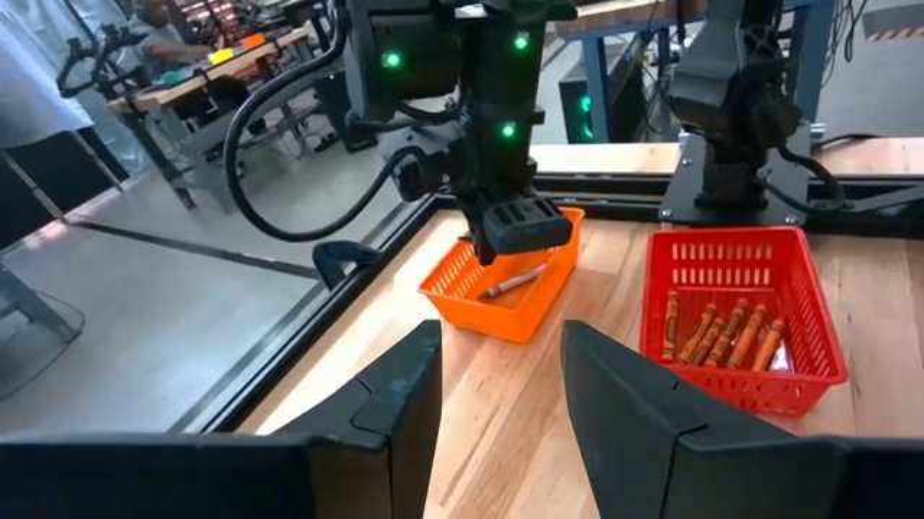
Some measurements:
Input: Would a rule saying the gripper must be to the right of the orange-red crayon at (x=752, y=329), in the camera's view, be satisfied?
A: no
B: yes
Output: A
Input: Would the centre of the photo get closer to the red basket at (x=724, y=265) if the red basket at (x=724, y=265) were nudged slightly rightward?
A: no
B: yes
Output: A
